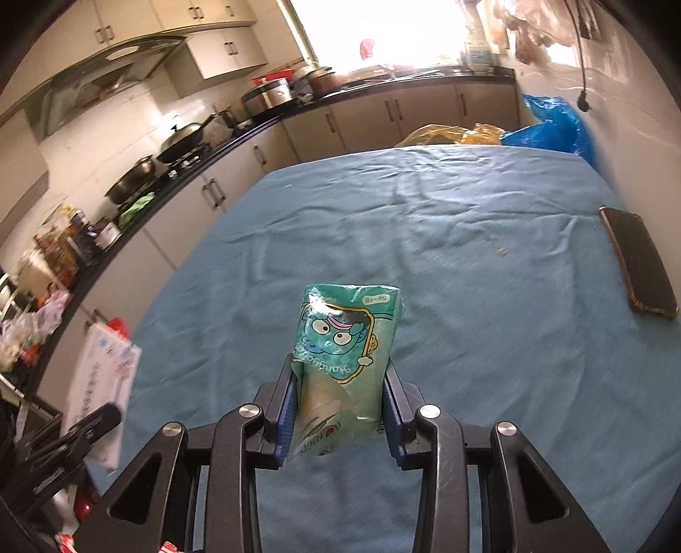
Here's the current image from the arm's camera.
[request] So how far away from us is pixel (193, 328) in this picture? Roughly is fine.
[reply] I'd say 27 centimeters.
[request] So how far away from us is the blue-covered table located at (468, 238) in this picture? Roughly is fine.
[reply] I'd say 23 centimeters.
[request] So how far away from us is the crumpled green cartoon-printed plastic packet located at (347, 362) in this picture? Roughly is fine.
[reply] I'd say 10 centimeters.
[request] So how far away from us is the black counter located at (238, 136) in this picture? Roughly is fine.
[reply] I'd say 125 centimeters.
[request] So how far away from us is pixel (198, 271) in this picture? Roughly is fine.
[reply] I'd say 36 centimeters.
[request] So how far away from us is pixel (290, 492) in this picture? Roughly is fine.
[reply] I'd say 13 centimeters.
